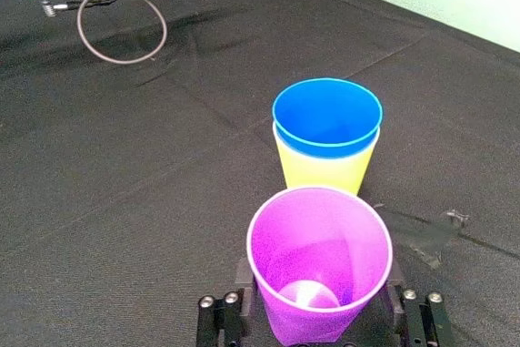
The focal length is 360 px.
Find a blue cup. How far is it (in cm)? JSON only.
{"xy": [328, 118], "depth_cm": 24.4}
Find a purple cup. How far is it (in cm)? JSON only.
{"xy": [320, 244], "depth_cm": 18.9}
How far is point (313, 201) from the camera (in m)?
0.18
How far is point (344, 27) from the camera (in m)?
0.49
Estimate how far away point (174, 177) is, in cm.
29.9
